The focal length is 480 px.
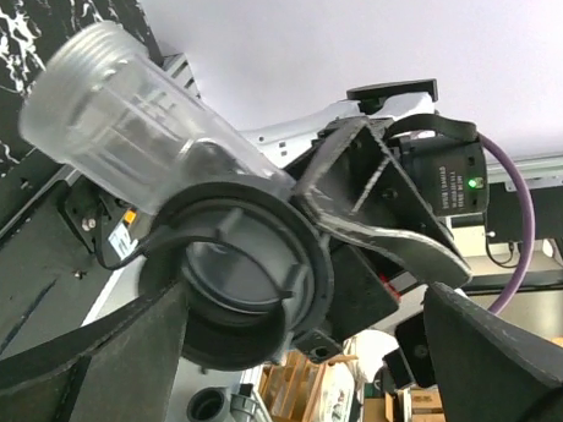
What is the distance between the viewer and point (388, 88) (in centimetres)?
58.1

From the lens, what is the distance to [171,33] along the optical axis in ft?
2.551

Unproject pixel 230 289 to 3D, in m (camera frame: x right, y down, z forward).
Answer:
(-0.018, 0.028, 0.170)

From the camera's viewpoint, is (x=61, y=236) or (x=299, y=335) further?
(x=61, y=236)

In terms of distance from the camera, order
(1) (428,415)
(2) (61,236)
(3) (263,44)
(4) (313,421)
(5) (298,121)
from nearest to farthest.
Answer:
1. (2) (61,236)
2. (5) (298,121)
3. (3) (263,44)
4. (4) (313,421)
5. (1) (428,415)

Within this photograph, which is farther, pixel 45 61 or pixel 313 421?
pixel 313 421

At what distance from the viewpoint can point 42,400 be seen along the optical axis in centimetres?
6.7

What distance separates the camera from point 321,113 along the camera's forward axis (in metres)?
0.582

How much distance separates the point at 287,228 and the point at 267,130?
418 mm

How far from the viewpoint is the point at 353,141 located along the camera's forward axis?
0.224m

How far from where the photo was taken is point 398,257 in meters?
0.221

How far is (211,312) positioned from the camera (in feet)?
0.554

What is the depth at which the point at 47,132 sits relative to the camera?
17.6 centimetres

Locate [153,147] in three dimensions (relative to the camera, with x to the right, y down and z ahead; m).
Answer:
(-0.047, -0.023, 0.178)

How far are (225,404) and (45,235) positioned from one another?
34.8 centimetres

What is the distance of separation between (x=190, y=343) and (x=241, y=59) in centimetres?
69.2

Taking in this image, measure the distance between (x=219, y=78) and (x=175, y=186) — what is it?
68.0 cm

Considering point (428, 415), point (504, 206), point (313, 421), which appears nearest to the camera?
point (504, 206)

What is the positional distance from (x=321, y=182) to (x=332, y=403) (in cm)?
274.5

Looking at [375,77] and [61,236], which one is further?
[375,77]

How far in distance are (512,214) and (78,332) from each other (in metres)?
0.994

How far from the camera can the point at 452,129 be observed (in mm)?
315

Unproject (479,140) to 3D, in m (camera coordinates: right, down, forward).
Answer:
(0.129, -0.046, 0.304)
